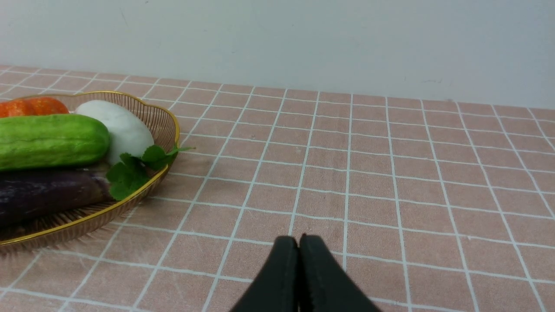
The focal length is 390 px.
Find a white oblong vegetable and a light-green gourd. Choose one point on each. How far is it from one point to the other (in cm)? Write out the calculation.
White oblong vegetable: pixel (132, 139), depth: about 38.1 cm
Light-green gourd: pixel (62, 140), depth: about 32.5 cm
Gap in the image plane: about 3.5 cm
Depth gap = 38.1 - 32.5 = 5.6 cm
Straight-line distance = sqrt(gap in the image plane^2 + depth gap^2) = sqrt(3.5^2 + 5.6^2) = 6.6 cm
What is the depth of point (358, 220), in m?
0.355
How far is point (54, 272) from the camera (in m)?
0.303
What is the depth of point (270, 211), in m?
0.363
